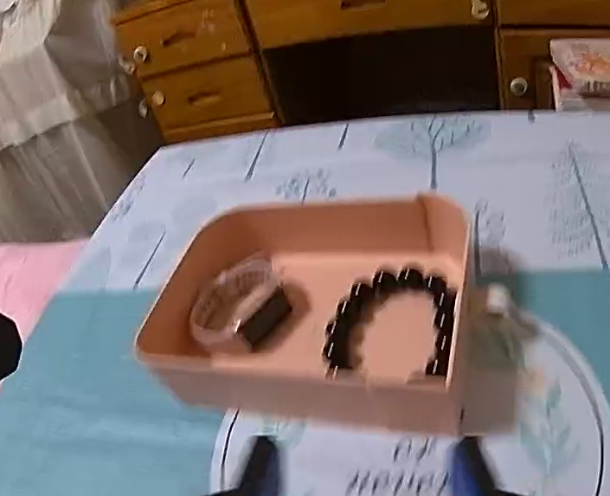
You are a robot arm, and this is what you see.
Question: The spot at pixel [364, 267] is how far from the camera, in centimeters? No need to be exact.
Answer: From the lens, the spot at pixel [364, 267] is about 34 centimeters away.

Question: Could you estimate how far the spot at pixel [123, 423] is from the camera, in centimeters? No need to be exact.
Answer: The camera is separated from the spot at pixel [123, 423] by 30 centimeters.

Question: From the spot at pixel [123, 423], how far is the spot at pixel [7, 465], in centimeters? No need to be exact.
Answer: Measured point to point, the spot at pixel [123, 423] and the spot at pixel [7, 465] are 10 centimeters apart.

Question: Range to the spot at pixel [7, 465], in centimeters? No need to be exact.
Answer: The spot at pixel [7, 465] sits 31 centimeters from the camera.

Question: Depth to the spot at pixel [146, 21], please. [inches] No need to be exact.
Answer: Seen from the camera, the spot at pixel [146, 21] lies at a depth of 43 inches.

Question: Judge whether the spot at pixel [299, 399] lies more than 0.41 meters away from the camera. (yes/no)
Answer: no

